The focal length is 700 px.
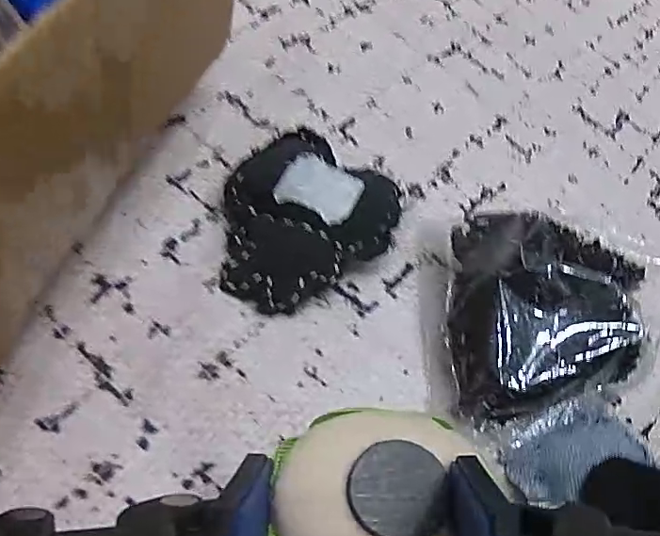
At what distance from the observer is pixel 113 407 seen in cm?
17.9

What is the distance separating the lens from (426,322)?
0.218 meters

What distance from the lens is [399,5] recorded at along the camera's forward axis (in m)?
0.308

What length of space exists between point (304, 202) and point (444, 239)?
56 mm

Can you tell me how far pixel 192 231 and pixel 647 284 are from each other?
171 mm

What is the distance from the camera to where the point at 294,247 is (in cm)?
20.9

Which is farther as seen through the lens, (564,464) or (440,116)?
(440,116)

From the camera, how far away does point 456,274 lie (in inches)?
8.57

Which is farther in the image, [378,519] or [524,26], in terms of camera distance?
[524,26]

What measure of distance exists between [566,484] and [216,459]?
0.322 feet

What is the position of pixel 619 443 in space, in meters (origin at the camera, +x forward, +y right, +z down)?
(0.181, 0.081, 0.049)

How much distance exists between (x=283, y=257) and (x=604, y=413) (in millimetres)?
108

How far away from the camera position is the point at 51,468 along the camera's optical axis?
0.539 feet

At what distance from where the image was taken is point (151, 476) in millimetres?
170

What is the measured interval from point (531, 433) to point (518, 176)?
0.112m

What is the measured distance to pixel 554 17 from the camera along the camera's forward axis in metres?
0.351

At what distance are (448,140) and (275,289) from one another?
4.10 inches

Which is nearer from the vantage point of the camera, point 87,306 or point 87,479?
point 87,479

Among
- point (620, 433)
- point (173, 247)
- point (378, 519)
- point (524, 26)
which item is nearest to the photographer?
point (378, 519)

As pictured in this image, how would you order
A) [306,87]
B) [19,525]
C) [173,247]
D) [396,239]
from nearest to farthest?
[19,525] < [173,247] < [396,239] < [306,87]

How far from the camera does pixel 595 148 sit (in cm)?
29.4

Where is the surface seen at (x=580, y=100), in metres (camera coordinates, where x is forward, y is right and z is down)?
(0.311, 0.118, -0.080)

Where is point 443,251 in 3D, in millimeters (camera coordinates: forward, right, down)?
(237, 39, -6)
